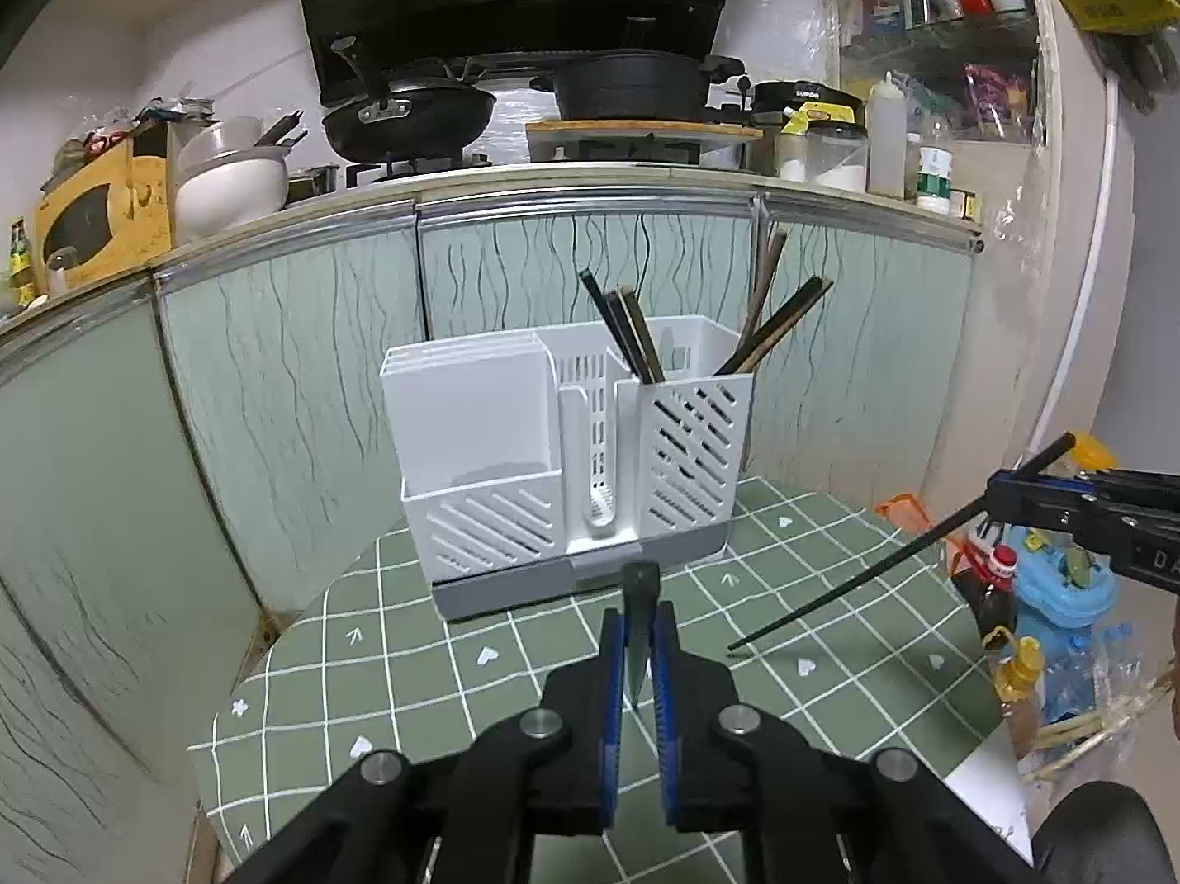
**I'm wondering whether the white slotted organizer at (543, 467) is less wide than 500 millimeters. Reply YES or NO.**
YES

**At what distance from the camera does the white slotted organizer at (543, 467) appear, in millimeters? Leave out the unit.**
329

